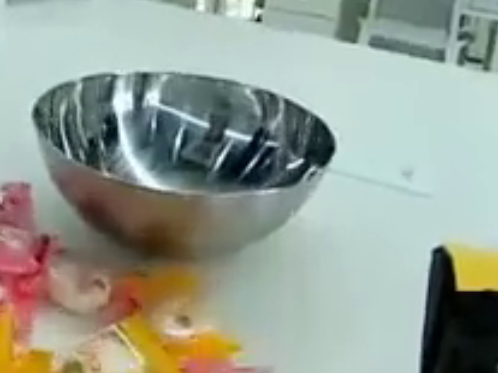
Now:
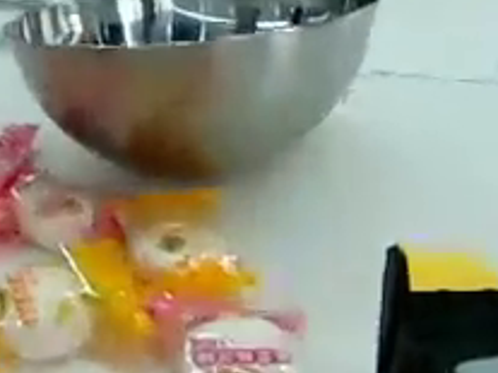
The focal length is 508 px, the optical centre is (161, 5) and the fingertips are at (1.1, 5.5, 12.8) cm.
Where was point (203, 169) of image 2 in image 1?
[193, 260]
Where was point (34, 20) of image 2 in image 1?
[48, 110]
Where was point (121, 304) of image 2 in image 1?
[163, 368]
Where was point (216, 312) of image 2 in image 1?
[226, 372]
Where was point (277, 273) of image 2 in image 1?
[256, 342]
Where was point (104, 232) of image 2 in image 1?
[126, 307]
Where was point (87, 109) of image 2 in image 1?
[106, 208]
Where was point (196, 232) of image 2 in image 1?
[194, 310]
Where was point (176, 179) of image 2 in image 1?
[167, 261]
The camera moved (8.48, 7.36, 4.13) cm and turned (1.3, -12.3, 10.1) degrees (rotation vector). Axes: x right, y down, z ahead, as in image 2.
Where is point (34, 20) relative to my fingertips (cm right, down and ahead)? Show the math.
In image 1: (48, 110)
Lens distortion: small
With the camera's turn undone = (48, 110) rotated by (-1.3, 12.3, -10.1) degrees = (179, 128)
Disparity in x = 179 - 34 = 145 px
Pixels from centre = 179 - 161 = 18 px
Depth = (focal length × move right - pixels from centre × move ahead) / disparity = (508 × 8.48 - 18 × 4.13) / 145 = (4307.84 - 74.34) / 145 = 4233.5 / 145 = 29.2 cm
Right of the camera ≈ -7.5 cm
Down from the camera ≈ 0.9 cm
From the fingertips = (right, down, depth) - fingertips = (-7.5, 0.9, 29.2) - (1.1, 5.5, 12.8) = (-8.6, -4.6, 16.4) cm
Would closing now pinch that exact spot? no
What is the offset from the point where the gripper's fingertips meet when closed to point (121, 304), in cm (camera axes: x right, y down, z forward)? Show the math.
In image 1: (163, 368)
Lens distortion: too large to triangulate
Depth ≈ 14.1 cm
Right of the camera ≈ -1.3 cm
Down from the camera ≈ 9.5 cm
From the fingertips = (right, down, depth) - fingertips = (-1.3, 9.5, 14.1) - (1.1, 5.5, 12.8) = (-2.4, 4.0, 1.3) cm
Would closing now pinch that exact spot? no
